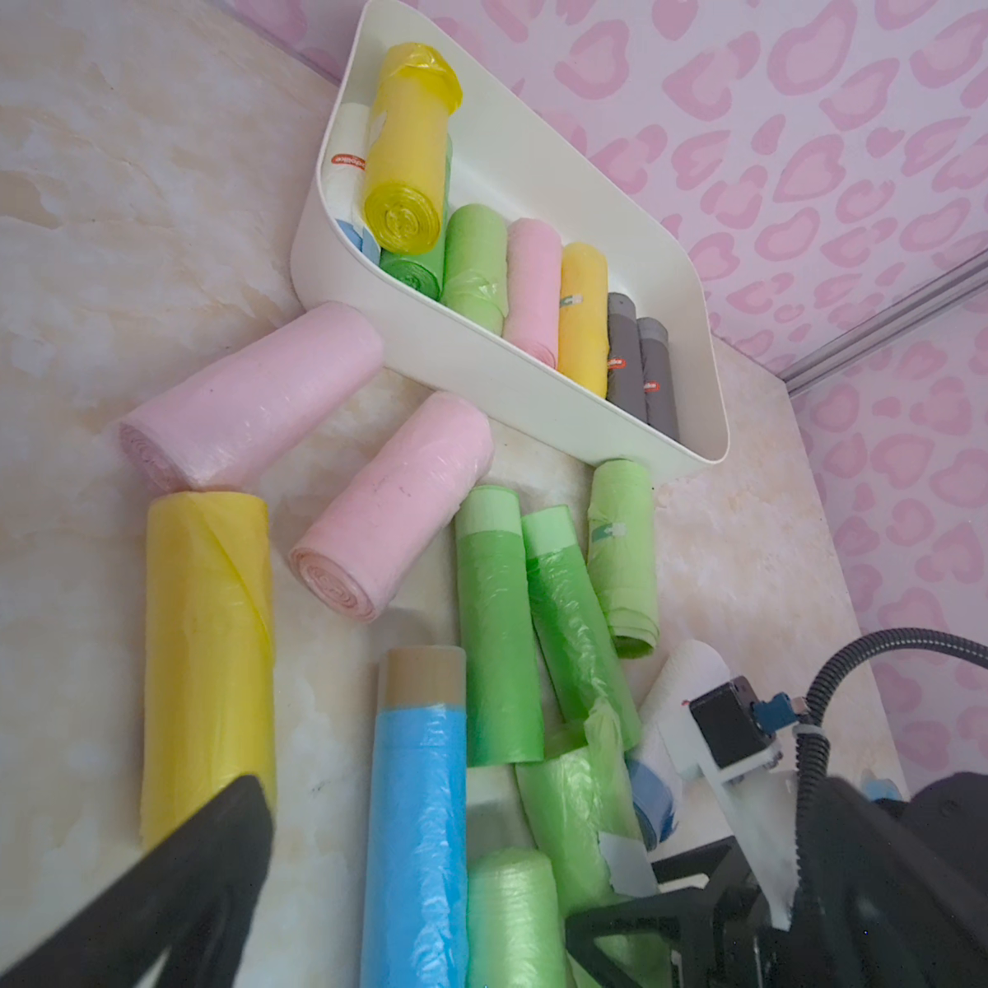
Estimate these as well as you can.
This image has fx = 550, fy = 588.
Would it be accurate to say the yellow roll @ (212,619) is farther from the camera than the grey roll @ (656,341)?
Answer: no
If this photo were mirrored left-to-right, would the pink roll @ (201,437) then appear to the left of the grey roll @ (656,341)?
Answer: no
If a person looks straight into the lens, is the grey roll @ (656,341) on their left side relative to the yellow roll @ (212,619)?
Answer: yes
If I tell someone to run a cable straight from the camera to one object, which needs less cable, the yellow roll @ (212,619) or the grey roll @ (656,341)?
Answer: the yellow roll
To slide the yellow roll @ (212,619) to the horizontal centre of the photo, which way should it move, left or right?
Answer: right
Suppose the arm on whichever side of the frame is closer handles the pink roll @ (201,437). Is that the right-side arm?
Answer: no
